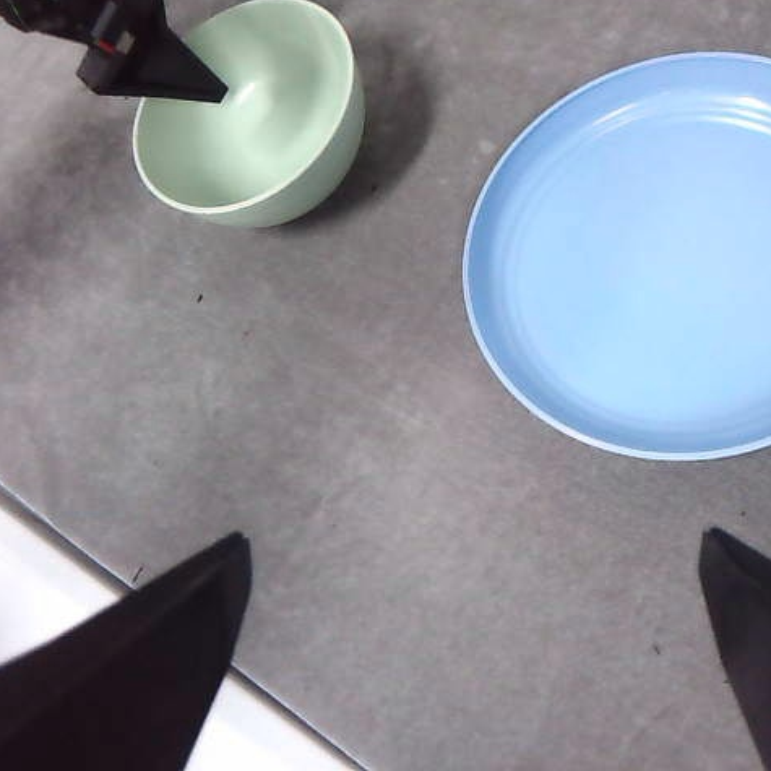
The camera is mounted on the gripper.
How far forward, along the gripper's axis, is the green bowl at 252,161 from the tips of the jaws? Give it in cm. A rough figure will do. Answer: approx. 36 cm
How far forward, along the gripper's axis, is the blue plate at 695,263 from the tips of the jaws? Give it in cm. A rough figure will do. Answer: approx. 24 cm
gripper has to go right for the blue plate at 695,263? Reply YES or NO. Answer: YES
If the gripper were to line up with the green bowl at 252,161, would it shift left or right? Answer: left
